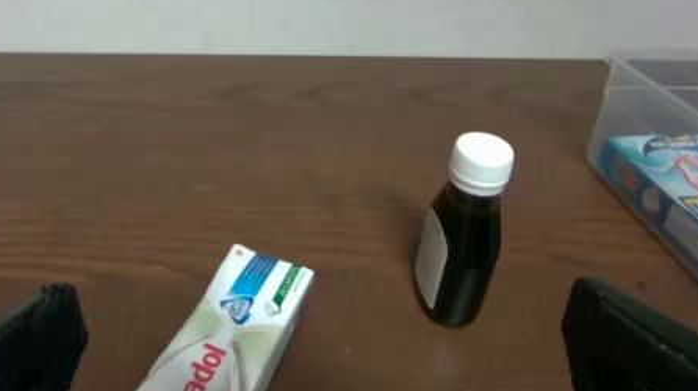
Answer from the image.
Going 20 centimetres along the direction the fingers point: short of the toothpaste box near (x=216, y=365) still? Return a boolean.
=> false
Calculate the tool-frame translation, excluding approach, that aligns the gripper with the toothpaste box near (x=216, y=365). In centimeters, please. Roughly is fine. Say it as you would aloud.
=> four centimetres to the left, thirteen centimetres down
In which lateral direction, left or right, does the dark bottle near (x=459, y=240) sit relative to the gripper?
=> right
